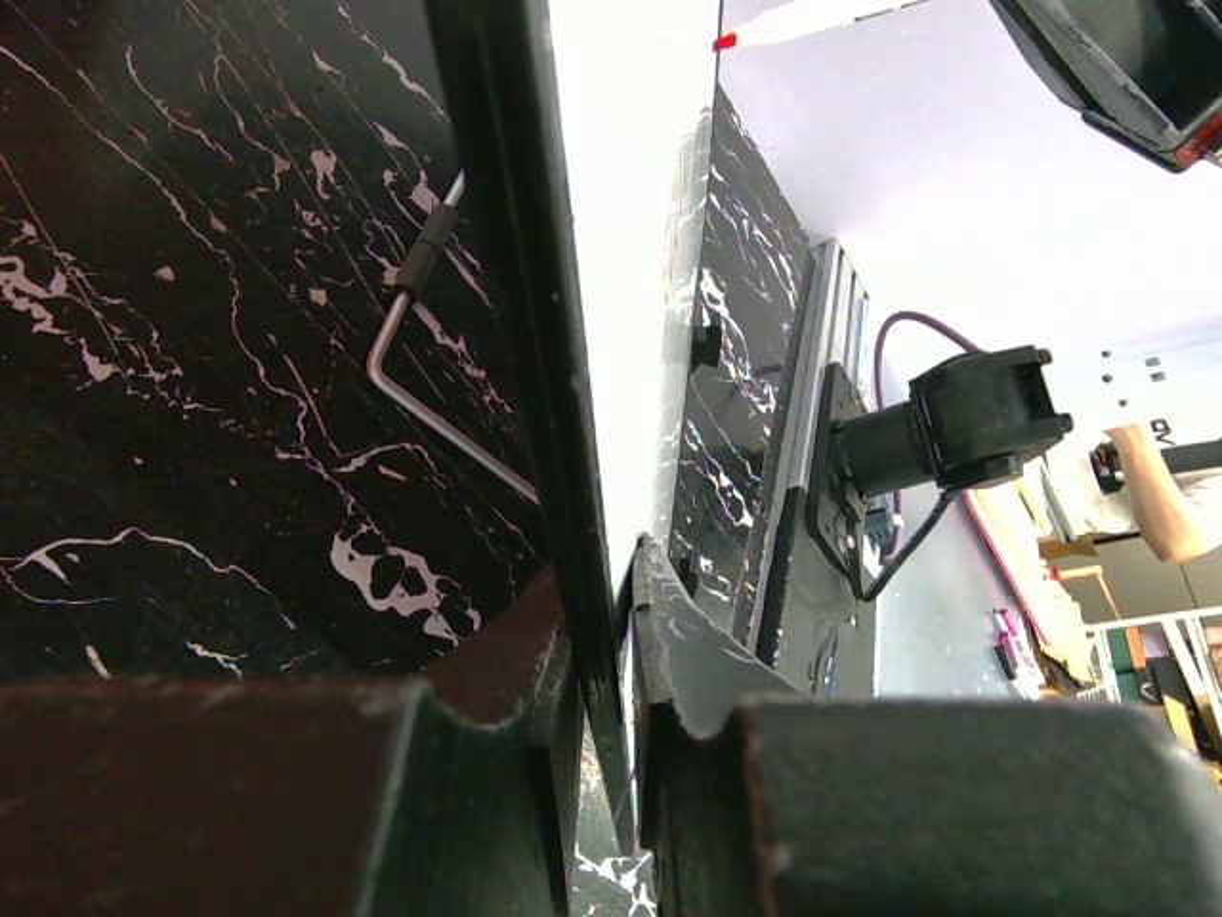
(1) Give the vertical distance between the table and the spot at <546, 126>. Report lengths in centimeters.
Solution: 18.5
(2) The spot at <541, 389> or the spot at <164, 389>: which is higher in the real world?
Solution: spot at <541, 389>
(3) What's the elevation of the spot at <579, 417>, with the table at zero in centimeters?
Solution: 16.9
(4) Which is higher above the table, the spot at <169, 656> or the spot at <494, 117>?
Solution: spot at <494, 117>
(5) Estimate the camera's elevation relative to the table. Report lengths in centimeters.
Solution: 21.0
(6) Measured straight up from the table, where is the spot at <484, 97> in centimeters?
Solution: 18.4
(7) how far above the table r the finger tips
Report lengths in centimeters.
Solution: 11.6
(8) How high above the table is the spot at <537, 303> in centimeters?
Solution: 17.6
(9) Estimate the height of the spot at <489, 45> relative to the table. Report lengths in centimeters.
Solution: 18.6
